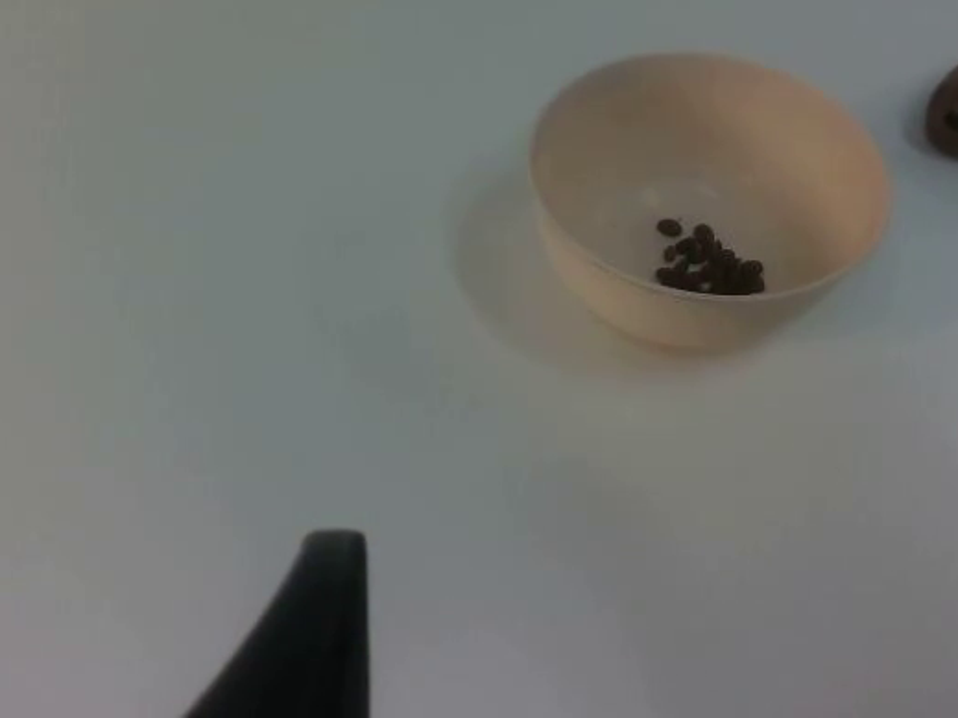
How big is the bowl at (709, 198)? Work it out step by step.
True span ≈ 14.0 cm
Edge pixels: (565, 282), (824, 97)
Apparent span = √((824 - 565)² + (282 - 97)²) = 318 px
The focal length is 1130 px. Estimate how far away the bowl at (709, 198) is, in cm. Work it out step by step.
Depth = focal length × true span / apparent span = 1130 × 14.0 / 318 = 49.7 cm
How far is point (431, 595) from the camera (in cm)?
41.2
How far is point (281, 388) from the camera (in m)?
0.470
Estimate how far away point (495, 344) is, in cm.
48.7
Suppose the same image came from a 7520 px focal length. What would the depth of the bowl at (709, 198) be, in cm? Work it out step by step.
Depth = focal length × true span / apparent span = 7520 × 14.0 / 318 = 331.1 cm
